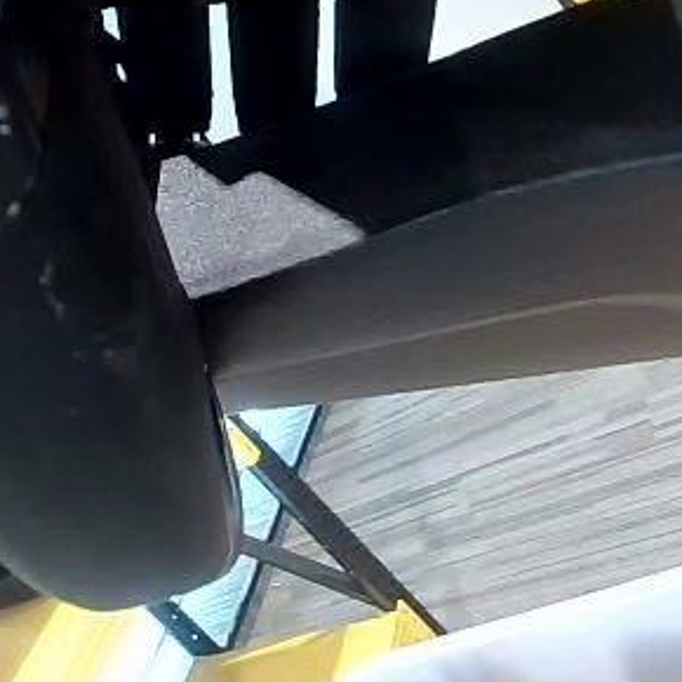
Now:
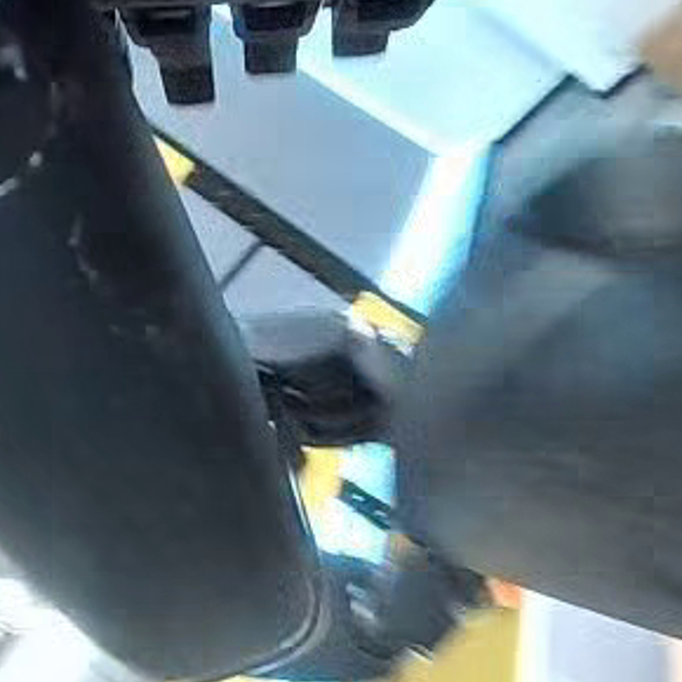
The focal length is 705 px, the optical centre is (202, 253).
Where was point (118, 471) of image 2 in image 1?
on the gripper
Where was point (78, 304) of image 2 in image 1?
on the gripper
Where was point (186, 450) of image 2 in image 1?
on the gripper
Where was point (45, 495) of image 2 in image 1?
on the gripper
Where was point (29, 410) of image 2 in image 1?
on the gripper
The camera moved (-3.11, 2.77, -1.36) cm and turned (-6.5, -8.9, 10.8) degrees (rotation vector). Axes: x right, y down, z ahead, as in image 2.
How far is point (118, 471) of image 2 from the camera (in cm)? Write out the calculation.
In image 1: it moves with the camera, so can't triangulate
Depth ≈ 7.7 cm
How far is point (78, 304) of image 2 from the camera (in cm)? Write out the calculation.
In image 1: it moves with the camera, so can't triangulate
Depth ≈ 6.5 cm
